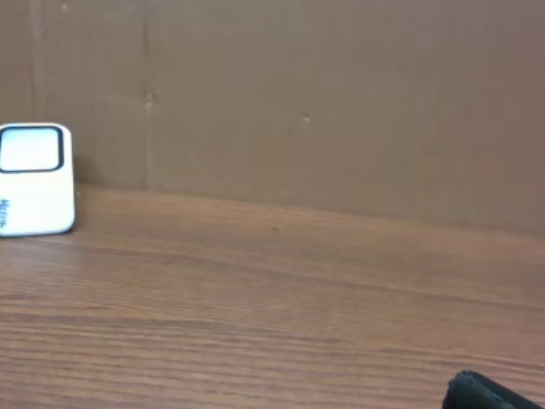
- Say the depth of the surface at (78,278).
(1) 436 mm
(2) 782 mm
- (1)
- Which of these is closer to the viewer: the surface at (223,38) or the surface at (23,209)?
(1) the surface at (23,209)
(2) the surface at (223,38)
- (1)
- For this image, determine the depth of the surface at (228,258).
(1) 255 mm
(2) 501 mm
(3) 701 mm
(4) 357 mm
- (2)
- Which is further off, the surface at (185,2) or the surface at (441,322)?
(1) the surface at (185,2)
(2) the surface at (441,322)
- (1)
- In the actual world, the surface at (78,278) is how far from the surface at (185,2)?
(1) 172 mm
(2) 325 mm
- (2)
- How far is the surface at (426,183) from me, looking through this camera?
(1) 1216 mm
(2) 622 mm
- (2)
